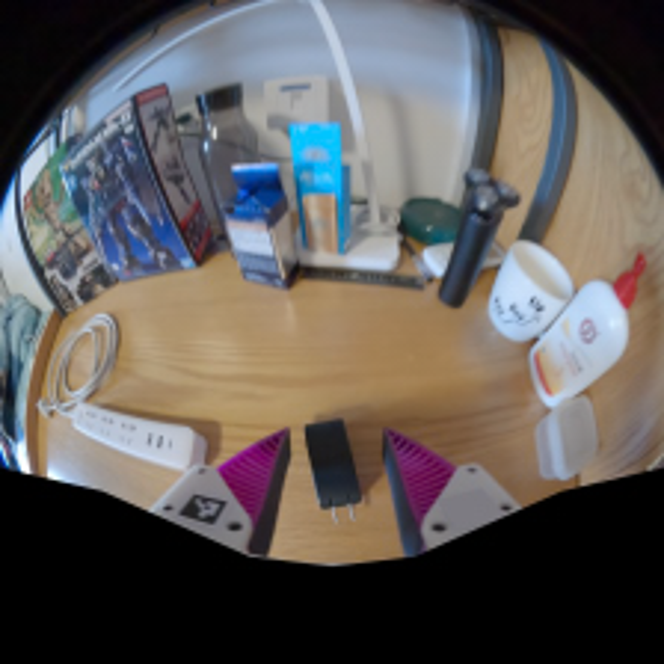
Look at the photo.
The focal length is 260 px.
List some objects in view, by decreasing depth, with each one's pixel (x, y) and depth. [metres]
1. green case: [425, 220]; 0.340 m
2. dark ruler: [386, 280]; 0.316 m
3. white power strip: [437, 259]; 0.308 m
4. model kit box: [259, 217]; 0.231 m
5. light blue box: [318, 167]; 0.224 m
6. white cup: [532, 286]; 0.194 m
7. white power strip: [170, 446]; 0.180 m

